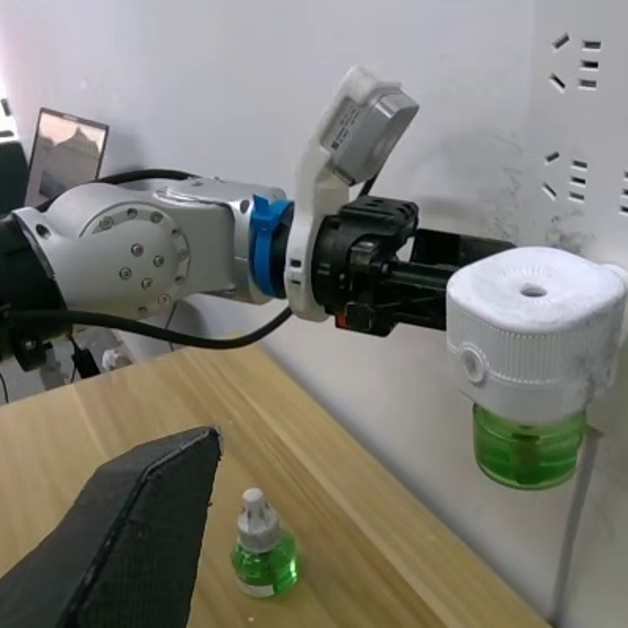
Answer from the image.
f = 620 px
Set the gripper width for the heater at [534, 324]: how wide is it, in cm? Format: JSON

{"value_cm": 6.3}

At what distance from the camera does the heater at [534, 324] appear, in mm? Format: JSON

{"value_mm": 196}

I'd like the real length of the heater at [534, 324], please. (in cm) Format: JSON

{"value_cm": 9.4}

